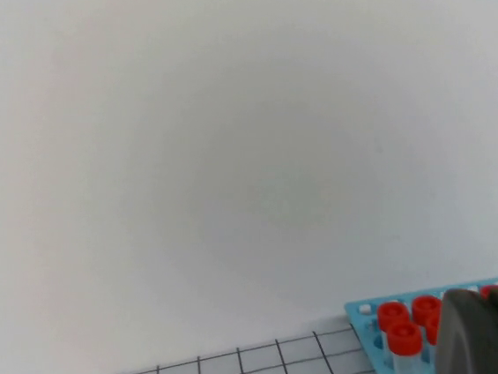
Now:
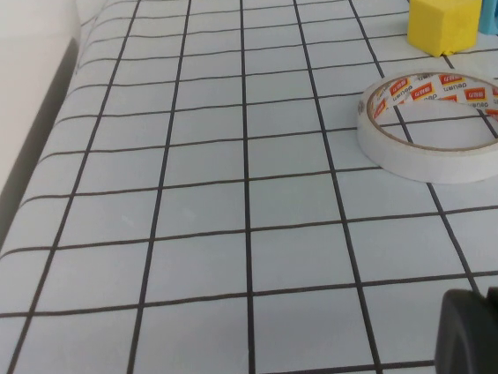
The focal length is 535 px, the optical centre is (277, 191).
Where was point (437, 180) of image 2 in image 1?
out of view
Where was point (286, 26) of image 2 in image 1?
out of view
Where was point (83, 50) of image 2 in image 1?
out of view
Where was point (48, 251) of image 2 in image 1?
out of view
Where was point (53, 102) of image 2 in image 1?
out of view
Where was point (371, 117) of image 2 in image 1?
out of view
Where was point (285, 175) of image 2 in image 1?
out of view
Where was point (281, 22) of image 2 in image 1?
out of view
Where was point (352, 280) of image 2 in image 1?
out of view
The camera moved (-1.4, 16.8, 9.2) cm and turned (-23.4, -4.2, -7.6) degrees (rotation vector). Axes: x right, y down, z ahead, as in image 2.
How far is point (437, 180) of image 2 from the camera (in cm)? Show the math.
In image 1: out of view, so can't triangulate
Estimated depth ≈ 31.2 cm
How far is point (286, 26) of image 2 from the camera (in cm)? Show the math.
In image 1: out of view, so can't triangulate
Estimated depth ≈ 50.5 cm
